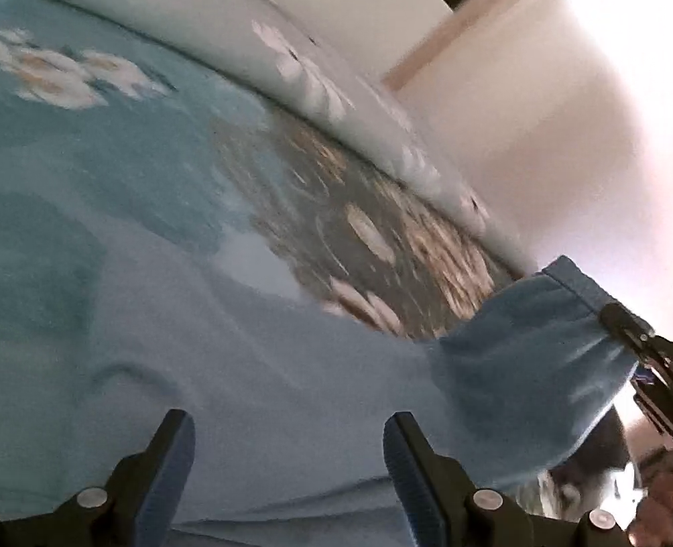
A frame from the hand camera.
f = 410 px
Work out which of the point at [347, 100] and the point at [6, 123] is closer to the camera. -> Between the point at [347, 100] and the point at [6, 123], the one more in the foreground is the point at [6, 123].
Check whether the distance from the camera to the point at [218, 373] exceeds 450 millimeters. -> No
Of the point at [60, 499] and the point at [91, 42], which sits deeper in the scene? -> Of the two, the point at [60, 499] and the point at [91, 42], the farther is the point at [91, 42].
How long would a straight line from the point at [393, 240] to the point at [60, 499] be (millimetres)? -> Measured point to point, the point at [393, 240] and the point at [60, 499] are 457 millimeters apart.
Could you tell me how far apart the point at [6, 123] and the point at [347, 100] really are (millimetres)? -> The distance of the point at [6, 123] from the point at [347, 100] is about 516 millimeters.
